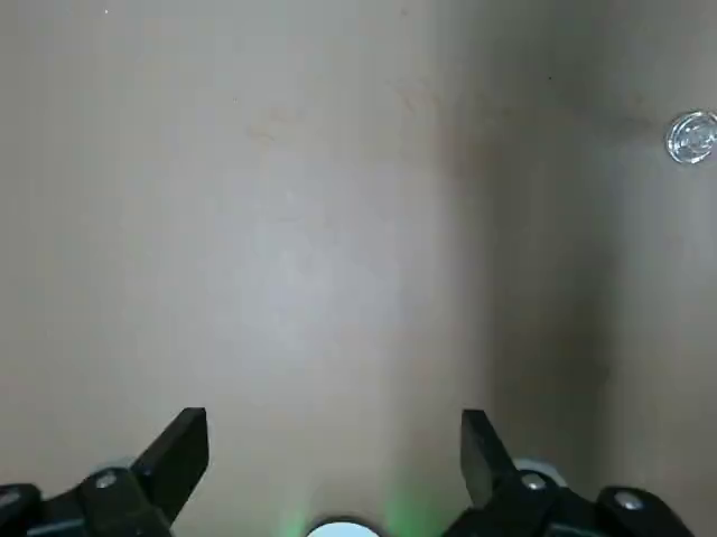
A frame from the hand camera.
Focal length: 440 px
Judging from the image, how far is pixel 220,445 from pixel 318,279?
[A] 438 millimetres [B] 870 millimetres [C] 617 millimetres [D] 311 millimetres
[D] 311 millimetres
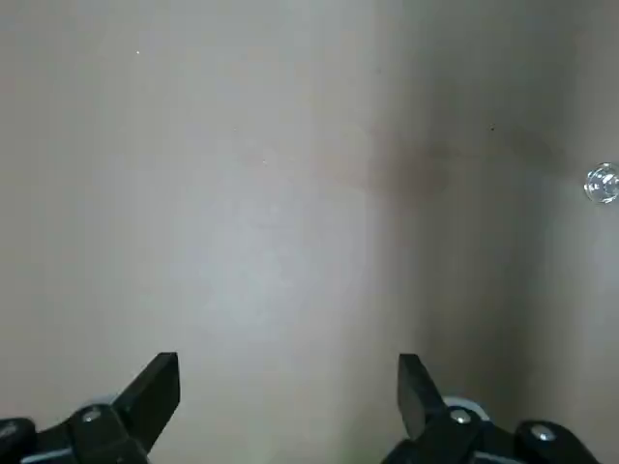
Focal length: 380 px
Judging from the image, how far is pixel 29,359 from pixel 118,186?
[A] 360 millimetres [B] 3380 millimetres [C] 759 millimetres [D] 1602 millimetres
[A] 360 millimetres
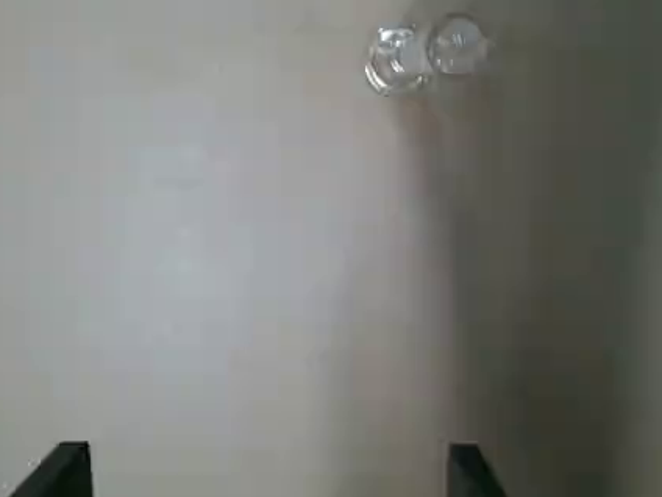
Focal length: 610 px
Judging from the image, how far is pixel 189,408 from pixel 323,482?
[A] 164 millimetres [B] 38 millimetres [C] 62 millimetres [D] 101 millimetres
[A] 164 millimetres
